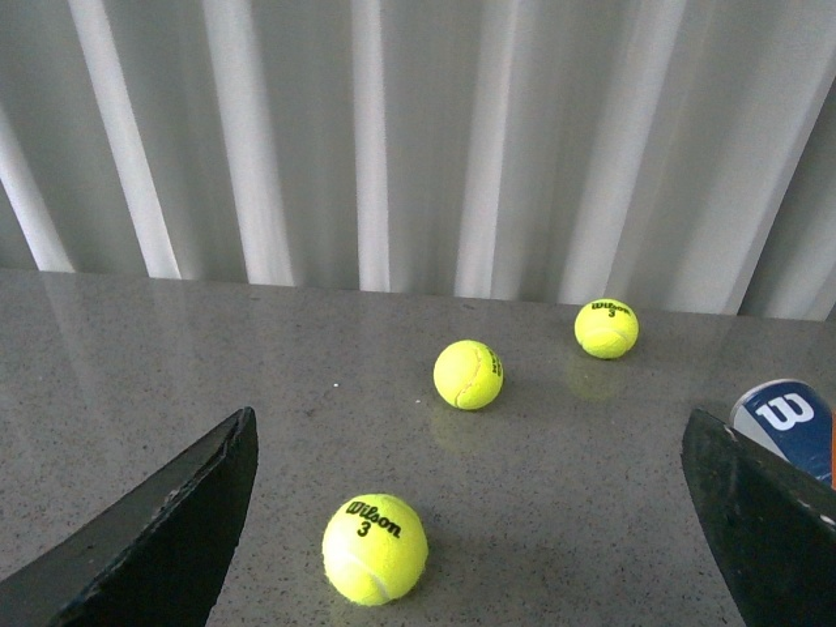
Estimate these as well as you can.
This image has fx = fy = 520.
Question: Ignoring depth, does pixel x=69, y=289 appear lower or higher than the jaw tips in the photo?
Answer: higher

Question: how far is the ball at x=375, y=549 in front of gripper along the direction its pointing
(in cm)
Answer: 12.5

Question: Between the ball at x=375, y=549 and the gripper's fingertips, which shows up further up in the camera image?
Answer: the gripper's fingertips

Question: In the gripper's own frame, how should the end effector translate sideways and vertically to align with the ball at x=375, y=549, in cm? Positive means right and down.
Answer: -3.4, 20.6

